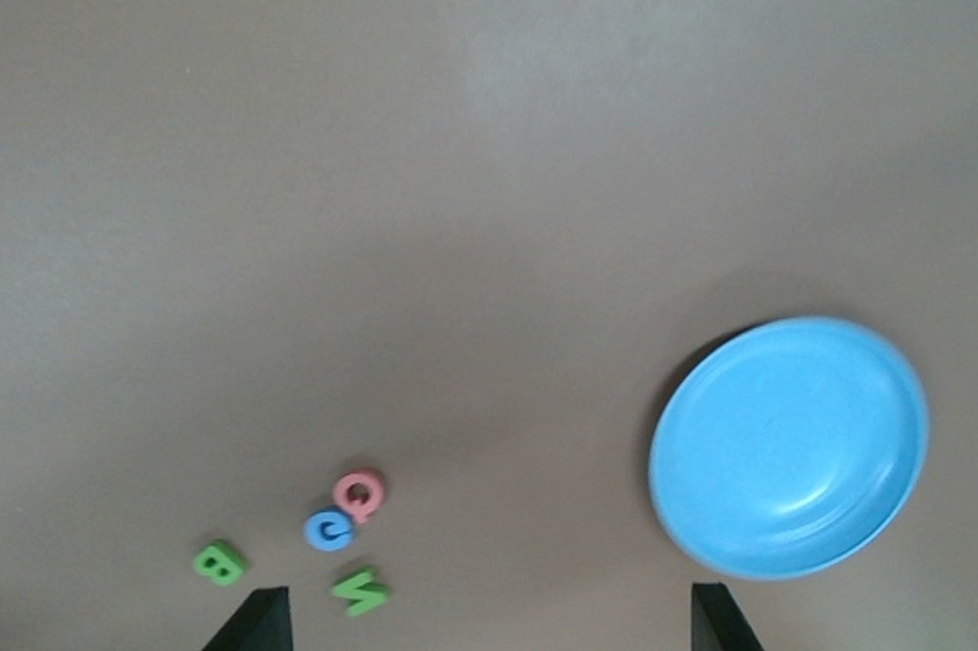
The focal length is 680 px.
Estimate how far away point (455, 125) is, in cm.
41.8
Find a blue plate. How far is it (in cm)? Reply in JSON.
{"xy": [787, 453], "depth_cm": 49.6}
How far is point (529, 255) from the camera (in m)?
0.445
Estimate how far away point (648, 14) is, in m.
0.408
